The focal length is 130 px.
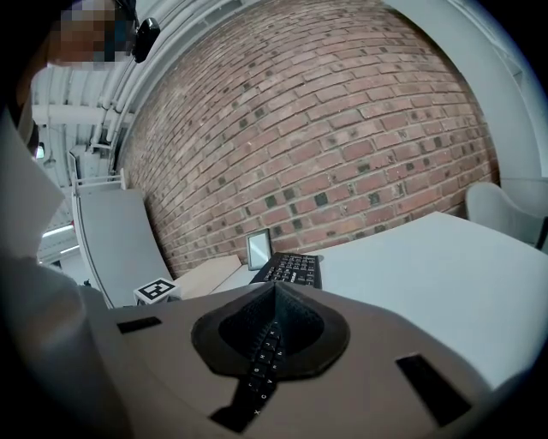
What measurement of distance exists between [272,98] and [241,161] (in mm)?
295

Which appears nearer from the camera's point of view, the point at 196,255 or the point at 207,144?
the point at 207,144

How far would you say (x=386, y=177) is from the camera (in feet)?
1.146

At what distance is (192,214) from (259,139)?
0.547m

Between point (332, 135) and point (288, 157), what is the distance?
0.175m

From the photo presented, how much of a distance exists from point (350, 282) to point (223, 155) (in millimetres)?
650

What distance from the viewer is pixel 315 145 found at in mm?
406

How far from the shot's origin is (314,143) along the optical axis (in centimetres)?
40.6

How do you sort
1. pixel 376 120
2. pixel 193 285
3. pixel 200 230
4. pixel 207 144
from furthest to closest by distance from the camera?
pixel 200 230, pixel 207 144, pixel 193 285, pixel 376 120

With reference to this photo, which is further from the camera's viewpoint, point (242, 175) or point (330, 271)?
point (242, 175)

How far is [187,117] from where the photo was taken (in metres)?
0.556

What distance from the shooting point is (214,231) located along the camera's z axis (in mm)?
636

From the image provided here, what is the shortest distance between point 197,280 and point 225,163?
1.713ft

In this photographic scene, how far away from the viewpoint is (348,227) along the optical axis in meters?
0.427

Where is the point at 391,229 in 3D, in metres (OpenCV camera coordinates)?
(0.407, 0.038, 0.359)

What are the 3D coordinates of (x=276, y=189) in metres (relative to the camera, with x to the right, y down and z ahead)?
(0.008, -0.113, 0.485)

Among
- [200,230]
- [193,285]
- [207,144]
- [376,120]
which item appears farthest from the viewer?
[200,230]

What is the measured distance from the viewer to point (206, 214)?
0.630m

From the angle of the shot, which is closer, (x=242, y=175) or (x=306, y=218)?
(x=306, y=218)

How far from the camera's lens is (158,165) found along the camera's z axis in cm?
71.7

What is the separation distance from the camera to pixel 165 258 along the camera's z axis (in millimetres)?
927

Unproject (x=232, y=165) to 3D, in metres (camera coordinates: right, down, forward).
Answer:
(-0.185, -0.230, 0.526)

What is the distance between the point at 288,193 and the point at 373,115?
43.1 centimetres
